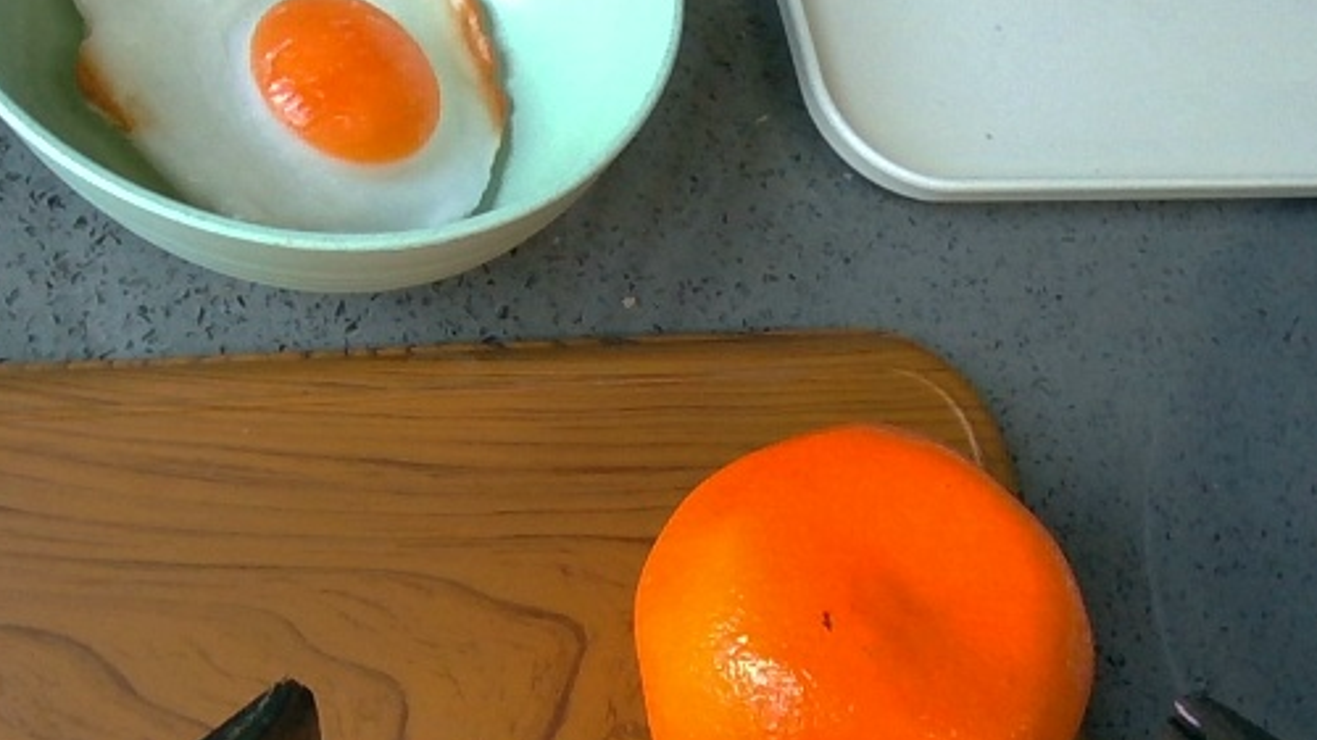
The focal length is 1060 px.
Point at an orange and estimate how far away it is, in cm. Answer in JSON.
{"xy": [865, 630], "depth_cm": 14.8}
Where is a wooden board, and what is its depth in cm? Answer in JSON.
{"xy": [64, 564], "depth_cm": 17.8}
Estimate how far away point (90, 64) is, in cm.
18.7
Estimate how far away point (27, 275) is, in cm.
20.3
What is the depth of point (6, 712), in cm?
16.8
